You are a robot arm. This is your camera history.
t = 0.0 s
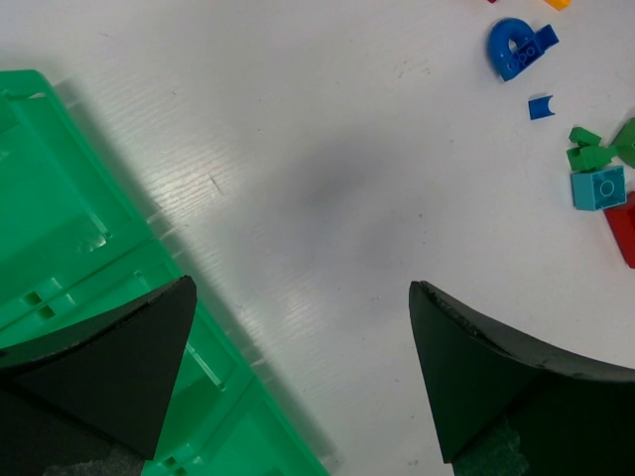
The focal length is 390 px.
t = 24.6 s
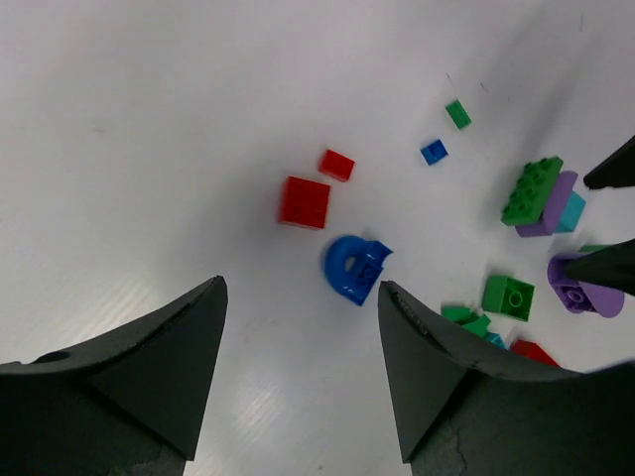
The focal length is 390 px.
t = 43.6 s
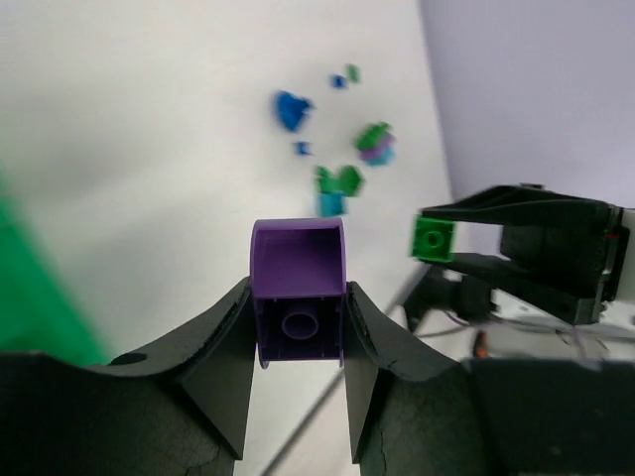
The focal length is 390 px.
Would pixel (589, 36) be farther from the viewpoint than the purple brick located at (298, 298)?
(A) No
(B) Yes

B

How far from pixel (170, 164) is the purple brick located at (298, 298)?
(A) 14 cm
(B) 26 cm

B

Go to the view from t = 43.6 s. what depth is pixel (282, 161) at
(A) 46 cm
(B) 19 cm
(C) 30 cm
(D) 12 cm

A

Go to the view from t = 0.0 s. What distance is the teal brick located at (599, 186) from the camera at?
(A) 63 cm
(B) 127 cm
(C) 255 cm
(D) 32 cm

D

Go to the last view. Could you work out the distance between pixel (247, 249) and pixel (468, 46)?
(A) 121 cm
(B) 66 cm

B

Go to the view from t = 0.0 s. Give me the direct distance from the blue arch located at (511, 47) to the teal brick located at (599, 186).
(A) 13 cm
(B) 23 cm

A

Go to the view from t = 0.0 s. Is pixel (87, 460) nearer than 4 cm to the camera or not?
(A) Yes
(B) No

B

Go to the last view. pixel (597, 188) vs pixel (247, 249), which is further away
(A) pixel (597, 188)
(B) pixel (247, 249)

A

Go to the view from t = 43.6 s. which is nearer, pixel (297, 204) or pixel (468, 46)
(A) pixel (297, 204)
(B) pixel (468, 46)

A

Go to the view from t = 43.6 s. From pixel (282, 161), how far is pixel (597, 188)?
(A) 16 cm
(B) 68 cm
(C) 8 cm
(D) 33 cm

B

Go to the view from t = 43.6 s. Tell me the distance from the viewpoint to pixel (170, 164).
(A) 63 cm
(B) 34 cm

B

